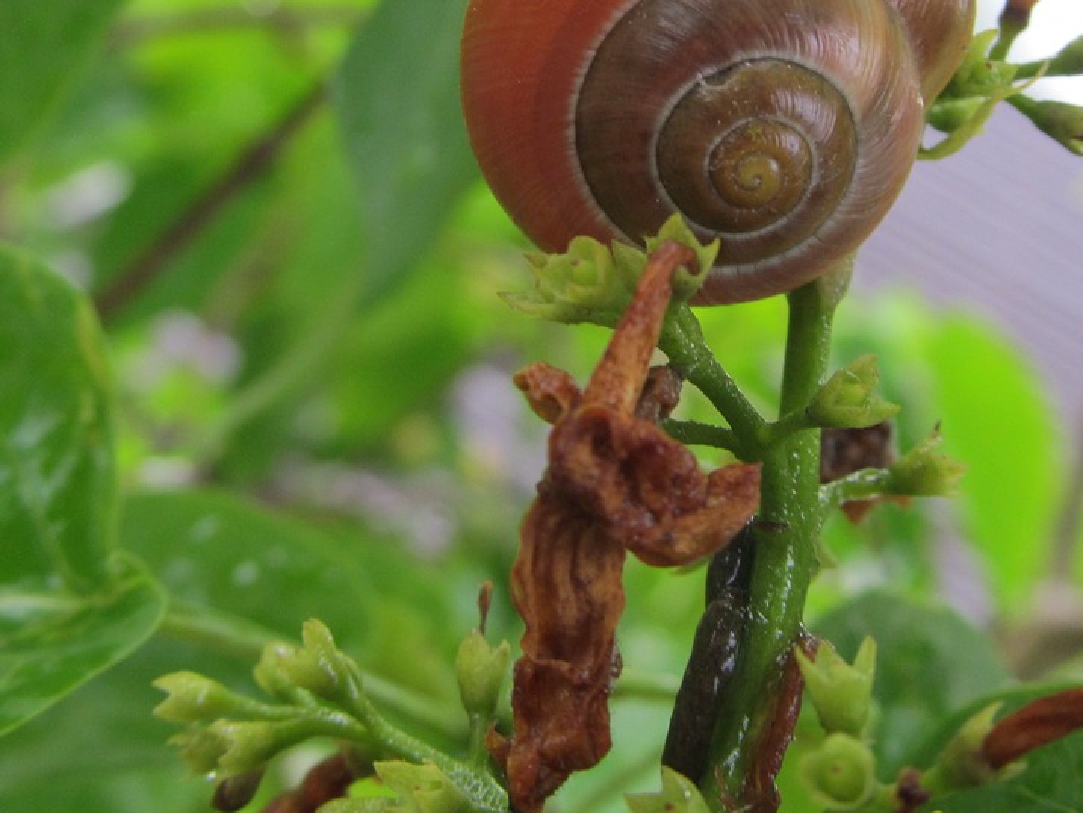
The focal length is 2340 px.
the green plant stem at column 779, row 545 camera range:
9.5cm
